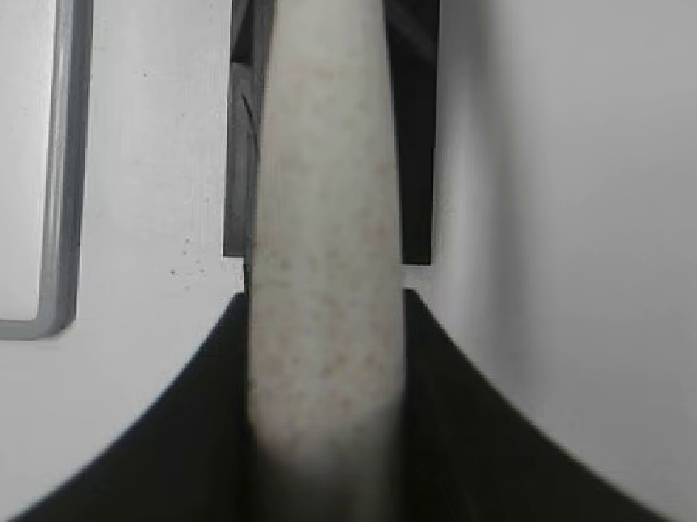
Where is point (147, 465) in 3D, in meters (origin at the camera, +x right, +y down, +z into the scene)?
(-0.019, 0.020, 0.075)

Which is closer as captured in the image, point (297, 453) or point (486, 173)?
point (297, 453)

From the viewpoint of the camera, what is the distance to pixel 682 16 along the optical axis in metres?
0.278

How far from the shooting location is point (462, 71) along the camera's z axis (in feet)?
0.927

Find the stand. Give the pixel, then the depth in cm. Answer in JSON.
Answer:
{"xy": [413, 84], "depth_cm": 27.8}

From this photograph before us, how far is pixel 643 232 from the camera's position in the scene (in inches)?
11.27

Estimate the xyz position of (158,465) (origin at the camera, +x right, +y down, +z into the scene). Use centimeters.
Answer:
(-1.8, 2.0, 7.5)

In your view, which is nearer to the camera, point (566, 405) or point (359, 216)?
point (359, 216)

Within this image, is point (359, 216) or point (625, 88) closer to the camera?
point (359, 216)

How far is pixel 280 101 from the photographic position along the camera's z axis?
0.093m

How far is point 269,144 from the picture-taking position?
9.4 cm

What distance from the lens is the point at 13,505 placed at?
0.999 ft

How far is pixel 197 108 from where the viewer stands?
0.942 ft

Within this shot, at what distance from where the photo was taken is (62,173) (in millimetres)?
286

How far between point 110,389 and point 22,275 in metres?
0.055

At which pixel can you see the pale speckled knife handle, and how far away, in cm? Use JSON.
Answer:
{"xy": [325, 193], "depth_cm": 8.9}

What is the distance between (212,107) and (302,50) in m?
0.203

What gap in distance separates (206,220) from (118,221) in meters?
0.034
